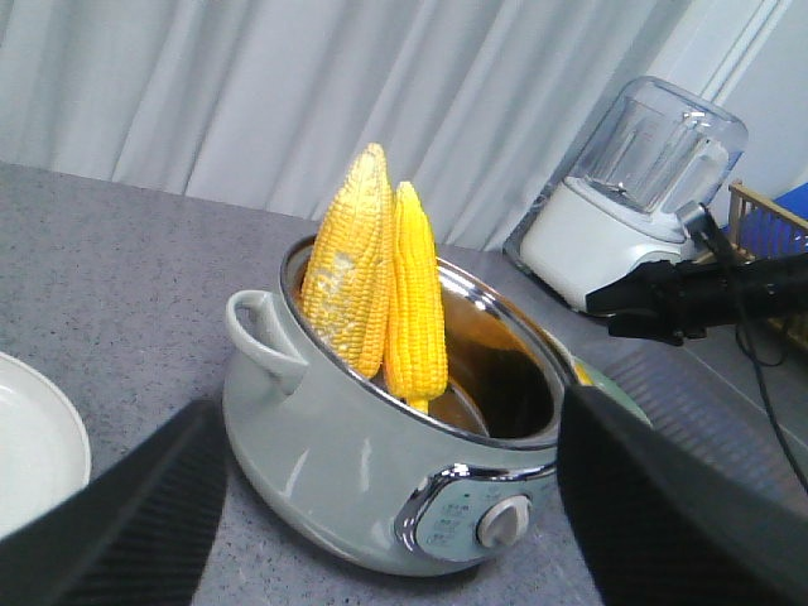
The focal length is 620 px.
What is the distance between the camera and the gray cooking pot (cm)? 35.9
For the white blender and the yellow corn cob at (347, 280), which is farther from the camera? white blender
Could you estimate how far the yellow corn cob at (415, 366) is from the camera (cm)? 46.9
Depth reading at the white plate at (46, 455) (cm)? 36.4
